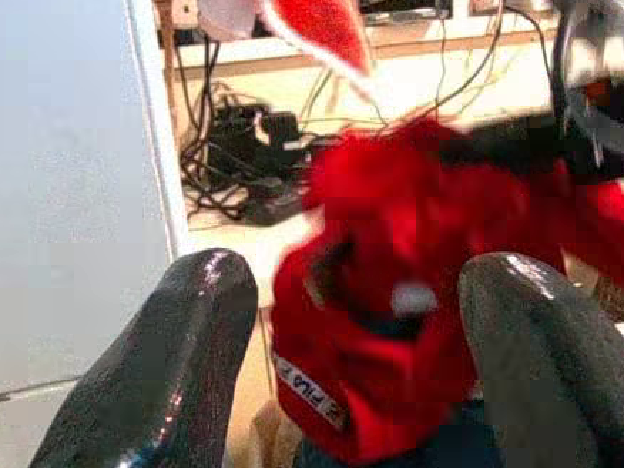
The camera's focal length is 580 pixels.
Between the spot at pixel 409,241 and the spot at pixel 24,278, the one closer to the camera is the spot at pixel 409,241.
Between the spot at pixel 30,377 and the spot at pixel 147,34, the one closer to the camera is the spot at pixel 147,34.
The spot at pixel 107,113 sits 35.5 cm from the camera.
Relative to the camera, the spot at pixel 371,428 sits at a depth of 36.1 cm.
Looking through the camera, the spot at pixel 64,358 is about 40.4 cm away.
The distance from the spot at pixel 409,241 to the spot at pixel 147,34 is 20.3 cm.
